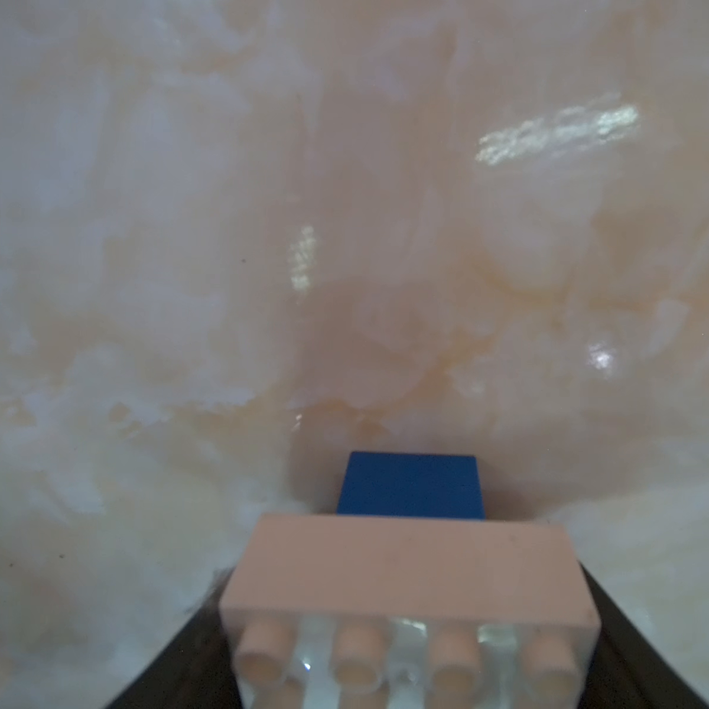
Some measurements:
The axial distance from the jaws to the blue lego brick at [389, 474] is 0.2in.
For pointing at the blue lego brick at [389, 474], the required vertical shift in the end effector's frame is up.
